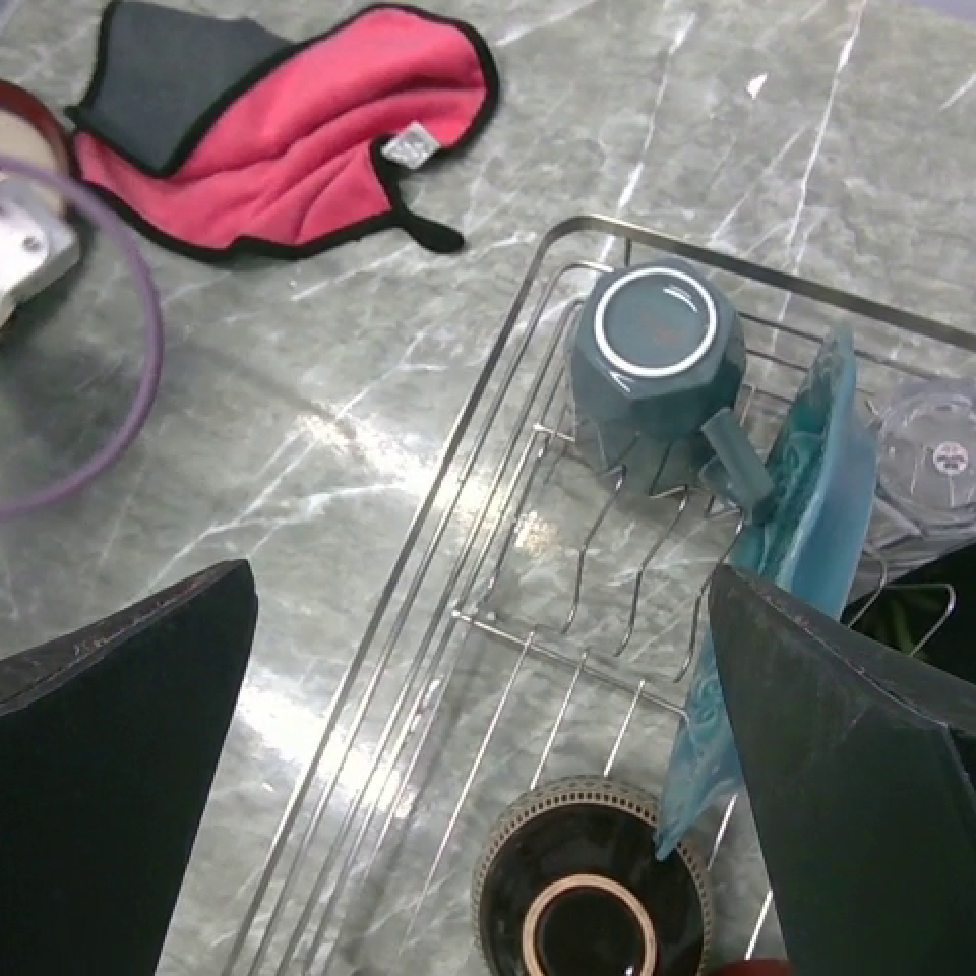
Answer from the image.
Poking the blue plate at pixel (x=804, y=517) so it moves away from the image's vertical centre line: left or right side?
Options: right | left
=> left
Which side border of the image, right or left, has more space between it and the blue plate at pixel (x=804, y=517)?
Options: right | left
=> left
